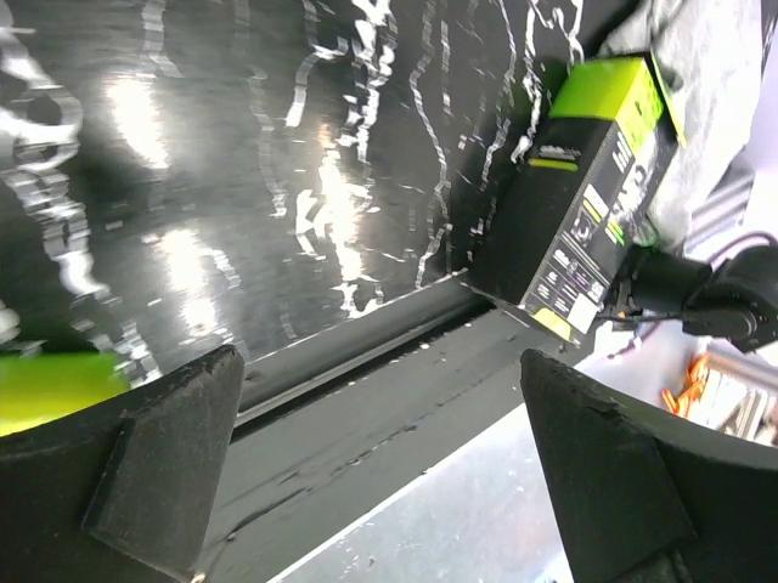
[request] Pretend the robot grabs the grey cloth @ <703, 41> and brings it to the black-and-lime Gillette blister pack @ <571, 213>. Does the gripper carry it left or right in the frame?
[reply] left
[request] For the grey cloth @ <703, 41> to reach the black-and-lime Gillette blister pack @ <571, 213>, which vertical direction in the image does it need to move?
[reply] down
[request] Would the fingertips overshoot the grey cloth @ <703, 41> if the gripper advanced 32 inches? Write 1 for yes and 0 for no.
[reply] 1
